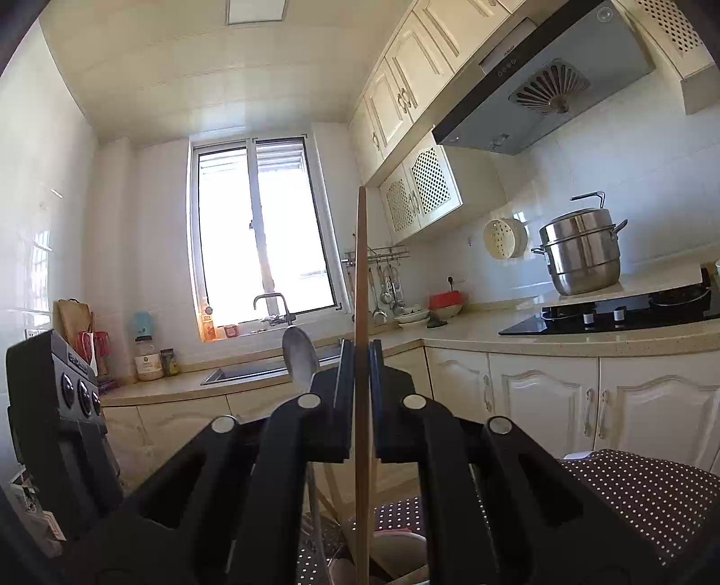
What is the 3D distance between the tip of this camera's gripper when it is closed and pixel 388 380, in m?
0.036

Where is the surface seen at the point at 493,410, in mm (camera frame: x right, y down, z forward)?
(463, 464, 819)

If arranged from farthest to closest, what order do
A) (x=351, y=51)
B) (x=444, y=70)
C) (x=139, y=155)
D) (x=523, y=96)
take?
1. (x=139, y=155)
2. (x=351, y=51)
3. (x=444, y=70)
4. (x=523, y=96)

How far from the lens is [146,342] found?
120.5 cm

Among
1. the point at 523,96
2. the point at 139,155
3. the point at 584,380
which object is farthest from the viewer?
the point at 139,155

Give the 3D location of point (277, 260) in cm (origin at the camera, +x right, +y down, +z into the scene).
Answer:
(-54.4, -11.6, 175.9)

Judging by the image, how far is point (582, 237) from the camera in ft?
2.095

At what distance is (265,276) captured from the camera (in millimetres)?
1678

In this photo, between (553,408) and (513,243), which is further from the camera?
(513,243)

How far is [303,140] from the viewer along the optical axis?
1.940m

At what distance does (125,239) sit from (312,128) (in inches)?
62.00

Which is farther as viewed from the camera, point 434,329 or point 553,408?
point 434,329

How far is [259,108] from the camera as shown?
1550 mm

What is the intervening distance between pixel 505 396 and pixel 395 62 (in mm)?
1638

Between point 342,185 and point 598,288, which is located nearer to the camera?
point 598,288

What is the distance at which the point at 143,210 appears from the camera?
1385mm

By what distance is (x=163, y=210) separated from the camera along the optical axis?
4.730 ft

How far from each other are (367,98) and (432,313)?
147.4 cm

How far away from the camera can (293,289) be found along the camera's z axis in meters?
1.761

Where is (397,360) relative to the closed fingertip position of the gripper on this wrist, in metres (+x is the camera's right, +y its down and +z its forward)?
(0.153, 0.319, 1.035)

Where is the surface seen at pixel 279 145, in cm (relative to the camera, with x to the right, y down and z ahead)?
(-63.1, -101.7, 190.2)

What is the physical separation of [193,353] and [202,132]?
4.966 ft

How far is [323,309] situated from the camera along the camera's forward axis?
69.09 inches

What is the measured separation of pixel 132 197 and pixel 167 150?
16.68 inches

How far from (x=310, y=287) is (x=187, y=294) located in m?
0.802

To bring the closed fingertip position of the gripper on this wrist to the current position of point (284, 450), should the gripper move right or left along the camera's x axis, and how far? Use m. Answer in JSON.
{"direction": "left", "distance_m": 0.021}

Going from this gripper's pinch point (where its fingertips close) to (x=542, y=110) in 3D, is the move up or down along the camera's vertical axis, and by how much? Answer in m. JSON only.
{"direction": "up", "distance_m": 0.686}
